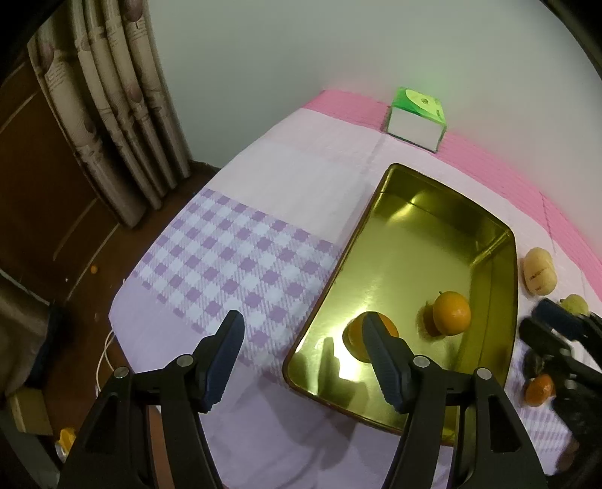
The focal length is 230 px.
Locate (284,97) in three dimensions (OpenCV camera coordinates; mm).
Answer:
(-44, -401, 494)

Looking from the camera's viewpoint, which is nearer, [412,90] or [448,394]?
[448,394]

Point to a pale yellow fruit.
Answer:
(540,271)

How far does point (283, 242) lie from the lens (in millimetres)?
220

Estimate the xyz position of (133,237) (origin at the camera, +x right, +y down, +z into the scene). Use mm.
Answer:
(-740, -71, 827)

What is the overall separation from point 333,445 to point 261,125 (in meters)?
0.728

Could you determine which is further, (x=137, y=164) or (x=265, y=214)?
(x=137, y=164)

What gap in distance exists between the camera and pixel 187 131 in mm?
775

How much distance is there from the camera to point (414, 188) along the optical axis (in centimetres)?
22.7

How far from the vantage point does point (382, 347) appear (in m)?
0.085

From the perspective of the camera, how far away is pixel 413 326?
18.1 cm

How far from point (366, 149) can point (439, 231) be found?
0.156 meters

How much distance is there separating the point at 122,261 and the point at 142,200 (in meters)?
0.277

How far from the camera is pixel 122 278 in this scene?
74.0cm

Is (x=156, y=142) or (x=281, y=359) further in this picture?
(x=156, y=142)

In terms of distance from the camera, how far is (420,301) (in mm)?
192

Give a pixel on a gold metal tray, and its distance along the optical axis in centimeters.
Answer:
(489, 252), 21.8 centimeters

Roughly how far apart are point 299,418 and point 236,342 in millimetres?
101

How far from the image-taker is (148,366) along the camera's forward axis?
15.6 cm
